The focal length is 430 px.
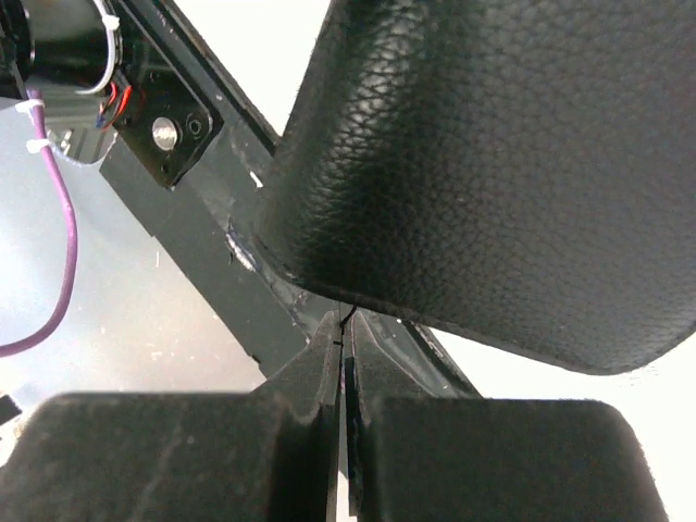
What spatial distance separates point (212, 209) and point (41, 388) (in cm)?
36.3

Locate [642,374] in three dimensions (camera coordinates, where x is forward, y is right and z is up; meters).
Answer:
(0.208, 0.145, -0.054)

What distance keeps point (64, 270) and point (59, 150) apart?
0.102 meters

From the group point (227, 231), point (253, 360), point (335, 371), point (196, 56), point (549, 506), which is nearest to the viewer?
point (549, 506)

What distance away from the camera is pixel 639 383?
21.0 cm

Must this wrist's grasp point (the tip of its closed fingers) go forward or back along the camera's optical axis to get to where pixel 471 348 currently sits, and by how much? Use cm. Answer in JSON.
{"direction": "forward", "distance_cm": 9.0}

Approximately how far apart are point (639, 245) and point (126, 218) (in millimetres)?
329

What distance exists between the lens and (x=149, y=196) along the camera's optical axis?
1.000 feet

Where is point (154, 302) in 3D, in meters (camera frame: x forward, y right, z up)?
(0.341, -0.155, -0.030)

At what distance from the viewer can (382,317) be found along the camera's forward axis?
0.262 m

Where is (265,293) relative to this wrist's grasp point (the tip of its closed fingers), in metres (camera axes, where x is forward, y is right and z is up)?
(0.141, -0.055, 0.001)

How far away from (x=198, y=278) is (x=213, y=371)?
80 mm

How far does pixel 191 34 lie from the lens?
0.249 metres

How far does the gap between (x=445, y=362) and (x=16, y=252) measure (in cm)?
40.7

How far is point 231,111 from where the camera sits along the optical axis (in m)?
0.258

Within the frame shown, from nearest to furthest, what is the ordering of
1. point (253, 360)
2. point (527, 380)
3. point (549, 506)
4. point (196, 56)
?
point (549, 506) → point (527, 380) → point (196, 56) → point (253, 360)

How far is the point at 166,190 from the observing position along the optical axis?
0.296 meters

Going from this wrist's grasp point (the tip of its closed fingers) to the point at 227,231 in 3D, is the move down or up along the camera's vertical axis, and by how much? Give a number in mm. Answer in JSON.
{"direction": "up", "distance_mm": 42}

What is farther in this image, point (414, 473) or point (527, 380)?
point (527, 380)

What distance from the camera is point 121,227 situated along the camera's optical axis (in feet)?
1.076

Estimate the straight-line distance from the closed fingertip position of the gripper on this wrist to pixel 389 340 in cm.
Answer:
12.3

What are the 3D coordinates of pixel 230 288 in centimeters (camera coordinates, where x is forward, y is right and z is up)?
(30.2, -8.4, -1.6)

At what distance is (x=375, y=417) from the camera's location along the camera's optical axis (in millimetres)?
37

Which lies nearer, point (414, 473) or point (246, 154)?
point (414, 473)

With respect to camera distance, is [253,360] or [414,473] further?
[253,360]

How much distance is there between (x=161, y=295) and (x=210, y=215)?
0.298ft

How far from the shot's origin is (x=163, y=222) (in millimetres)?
307
